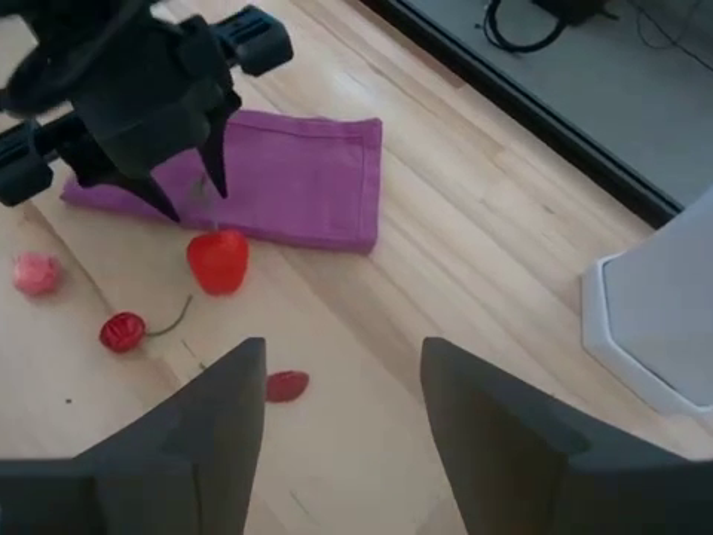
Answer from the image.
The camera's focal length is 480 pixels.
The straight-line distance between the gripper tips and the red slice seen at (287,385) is 0.20 m.
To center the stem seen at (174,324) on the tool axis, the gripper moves 0.10 m to the left and 0.09 m down.
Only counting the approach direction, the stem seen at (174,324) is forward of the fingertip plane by 0.18 m.
